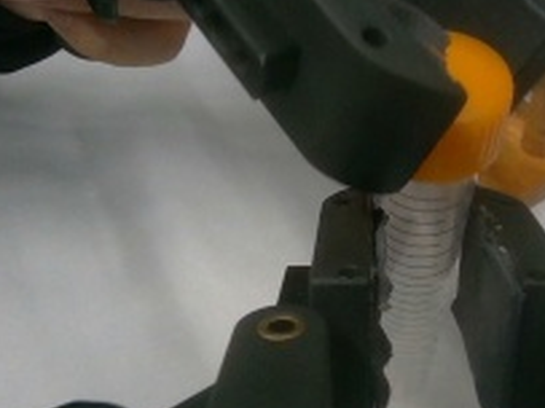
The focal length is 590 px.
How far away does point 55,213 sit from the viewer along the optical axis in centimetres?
28.3

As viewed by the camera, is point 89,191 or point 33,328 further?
point 89,191

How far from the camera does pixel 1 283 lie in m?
0.262

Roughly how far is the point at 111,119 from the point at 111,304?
0.112m

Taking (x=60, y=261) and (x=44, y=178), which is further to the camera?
(x=44, y=178)

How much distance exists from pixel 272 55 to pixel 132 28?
112mm

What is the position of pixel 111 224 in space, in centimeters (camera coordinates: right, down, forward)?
(-7.0, 0.9, 27.4)

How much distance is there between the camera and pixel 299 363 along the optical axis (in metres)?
0.064

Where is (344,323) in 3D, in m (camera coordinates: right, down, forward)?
(0.010, 0.015, 0.075)

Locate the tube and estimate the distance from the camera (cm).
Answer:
(425, 248), 8.9 cm

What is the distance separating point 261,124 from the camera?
0.300 m

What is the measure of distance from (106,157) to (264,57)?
232 millimetres

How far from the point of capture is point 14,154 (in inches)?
12.31

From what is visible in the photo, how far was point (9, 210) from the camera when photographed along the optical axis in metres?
0.288

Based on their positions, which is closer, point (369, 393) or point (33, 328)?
point (369, 393)

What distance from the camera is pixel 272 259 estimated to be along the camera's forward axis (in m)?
0.248

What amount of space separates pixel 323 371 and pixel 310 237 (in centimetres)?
18.9

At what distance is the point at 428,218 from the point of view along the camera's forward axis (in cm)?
8.5
